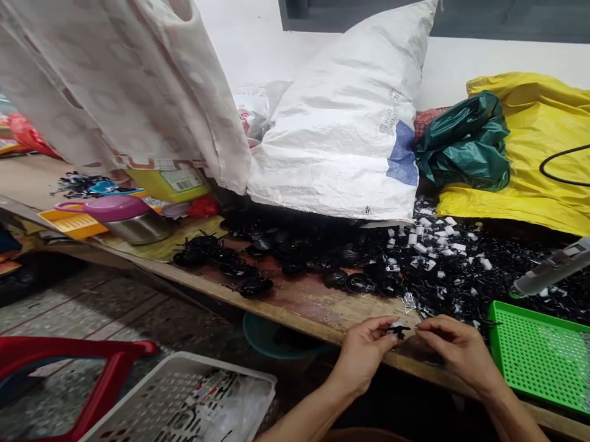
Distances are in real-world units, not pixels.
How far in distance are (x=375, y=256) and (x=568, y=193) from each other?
53.2cm

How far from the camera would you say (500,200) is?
30.3 centimetres

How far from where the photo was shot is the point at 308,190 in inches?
15.32

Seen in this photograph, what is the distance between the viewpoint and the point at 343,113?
0.43m

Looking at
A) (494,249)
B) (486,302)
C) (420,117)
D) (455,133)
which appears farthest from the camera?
(420,117)

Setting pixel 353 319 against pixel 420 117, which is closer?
pixel 353 319

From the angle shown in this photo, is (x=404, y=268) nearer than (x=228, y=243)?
Yes

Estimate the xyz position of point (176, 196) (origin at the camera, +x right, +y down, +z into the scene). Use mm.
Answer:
(-217, -66, 520)

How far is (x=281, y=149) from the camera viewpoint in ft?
1.54

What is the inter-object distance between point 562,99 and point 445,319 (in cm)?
66.0

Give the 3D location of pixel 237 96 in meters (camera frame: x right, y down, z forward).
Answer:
(-0.183, -0.580, 0.813)

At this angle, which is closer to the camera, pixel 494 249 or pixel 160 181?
pixel 494 249

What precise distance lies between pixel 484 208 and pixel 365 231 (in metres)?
0.29

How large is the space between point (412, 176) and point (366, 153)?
0.431 feet

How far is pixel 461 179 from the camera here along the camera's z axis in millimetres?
399

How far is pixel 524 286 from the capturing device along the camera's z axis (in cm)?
19.9

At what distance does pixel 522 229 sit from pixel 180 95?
0.70 meters

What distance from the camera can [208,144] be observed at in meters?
0.43

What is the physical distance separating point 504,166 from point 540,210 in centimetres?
15.1

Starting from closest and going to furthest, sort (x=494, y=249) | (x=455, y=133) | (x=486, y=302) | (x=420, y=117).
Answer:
(x=486, y=302), (x=494, y=249), (x=455, y=133), (x=420, y=117)

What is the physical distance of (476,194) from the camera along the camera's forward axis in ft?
1.18

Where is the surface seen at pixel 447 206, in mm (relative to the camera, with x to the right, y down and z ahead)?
(381, -51, 408)

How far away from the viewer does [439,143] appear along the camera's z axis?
1.291ft
